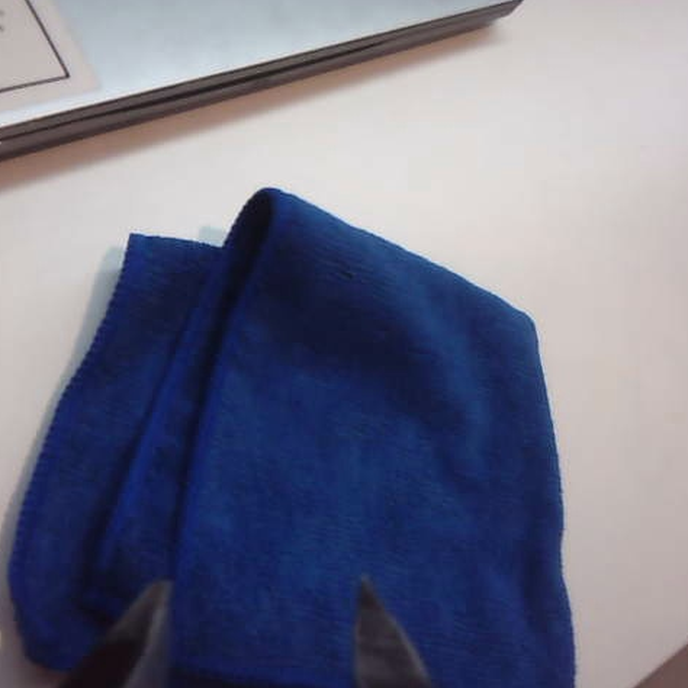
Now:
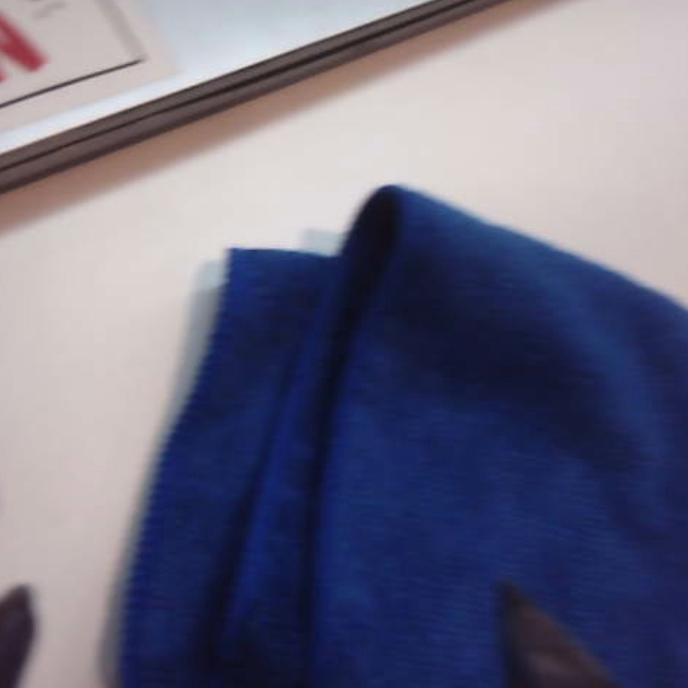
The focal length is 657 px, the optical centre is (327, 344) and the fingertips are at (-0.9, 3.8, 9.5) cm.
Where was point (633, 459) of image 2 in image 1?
[460, 424]
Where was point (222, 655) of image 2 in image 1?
[99, 566]
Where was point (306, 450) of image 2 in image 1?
[186, 405]
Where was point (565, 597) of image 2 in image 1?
[396, 533]
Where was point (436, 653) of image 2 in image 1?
[284, 570]
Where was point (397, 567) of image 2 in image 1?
[257, 502]
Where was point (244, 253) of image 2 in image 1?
[145, 238]
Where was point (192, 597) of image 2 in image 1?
[77, 521]
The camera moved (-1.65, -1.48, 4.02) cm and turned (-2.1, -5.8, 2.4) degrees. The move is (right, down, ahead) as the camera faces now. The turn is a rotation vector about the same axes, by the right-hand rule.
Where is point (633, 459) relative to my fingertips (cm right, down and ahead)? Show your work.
In image 1: (460, 424)
Lens distortion: small
With the camera's turn undone = (460, 424) rotated by (2.1, 5.8, -2.4) degrees = (533, 394)
Parallax in x = 533 − 633 = -100 px
Pixels from centre = 533 − 327 = 206 px
Depth = (focal length × move right − pixels from centre × move ahead) / parallax = (657 × (-1.65) − 206 × 4.02) / (-100) = (-1084.05 − 828.12) / (-100) = -1912.17 / (-100) = 19.1 cm
Right of the camera = (x − centre x) × depth / focal length = (633 − 327) × 19.1 / 657 = 8.9 cm
Down from the camera = (y − centre y) × depth / focal length = (459 − 344) × 19.1 / 657 = 3.3 cm
From the fingertips = (right, down, depth) − fingertips = (8.9, 3.3, 19.1) − (-0.9, 3.8, 9.5) = (9.8, -0.5, 9.6) cm
Between the fingers? no
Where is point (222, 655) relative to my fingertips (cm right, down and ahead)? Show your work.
In image 1: (99, 566)
Lens distortion: small
With the camera's turn undone = (99, 566) rotated by (2.1, 5.8, -2.4) degrees = (182, 541)
Parallax in y = 541 − 655 = -114 px
Pixels from centre = 541 − 344 = 197 px
Depth = (focal length × move down − pixels from centre × move ahead) / parallax = (657 × (-1.48) − 197 × 4.02) / (-114) = (-972.36 − 791.94) / (-114) = -1764.3 / (-114) = 15.5 cm
Right of the camera = (x − centre x) × depth / focal length = (222 − 327) × 15.5 / 657 = -2.5 cm
Down from the camera = (y − centre y) × depth / focal length = (655 − 344) × 15.5 / 657 = 7.3 cm
From the fingertips = (right, down, depth) − fingertips = (-2.5, 7.3, 15.5) − (-0.9, 3.8, 9.5) = (-1.6, 3.5, 6.0) cm
Between the fingers? no
